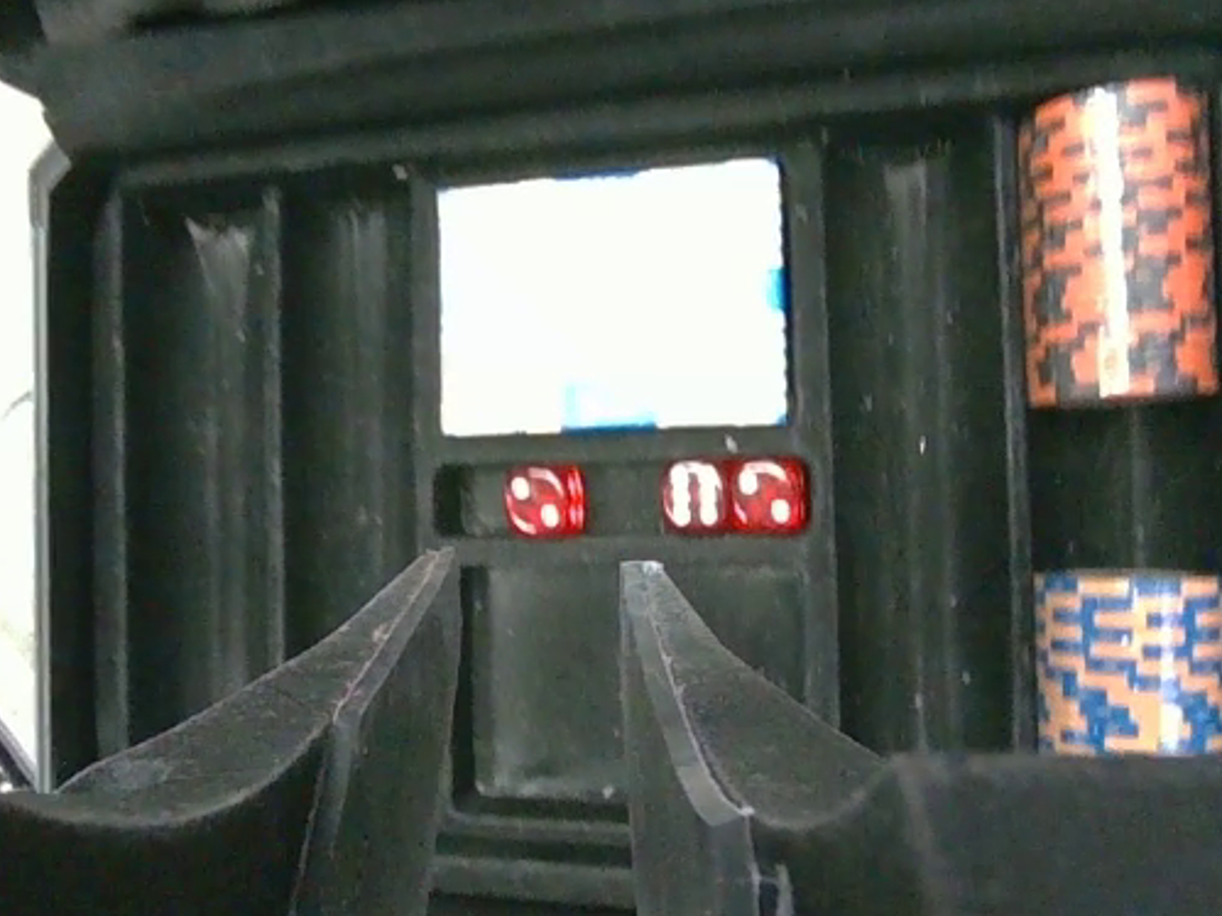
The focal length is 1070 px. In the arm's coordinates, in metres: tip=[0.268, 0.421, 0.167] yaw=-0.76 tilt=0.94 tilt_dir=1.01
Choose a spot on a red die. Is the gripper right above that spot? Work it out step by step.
Red die: pixel (544, 488)
Going straight down, the gripper lands at: (693, 540)
Error right in the picture ≈ -0.039 m
Error up in the picture ≈ 0.013 m
Picture right, in the arm's axes = (cos(yaw), sin(yaw)) = (cos(-0.76), sin(-0.76)) = (0.725, -0.689)
Picture up, in the arm's axes = (-sin(yaw), cos(yaw)) = (0.689, 0.725)
Move = error right × picture right + error up × picture up = -0.039 × (0.725, -0.689) + 0.013 × (0.689, 0.725) = (-0.019, 0.036) m
Target = tip + move = (0.268, 0.421) + (-0.019, 0.036) = (0.249, 0.457) m
Length of the move = √((-0.019)² + 0.036²) = 0.041 m
Lined up (within 0.02 m)? 0.041 ≥ 0.02, so no
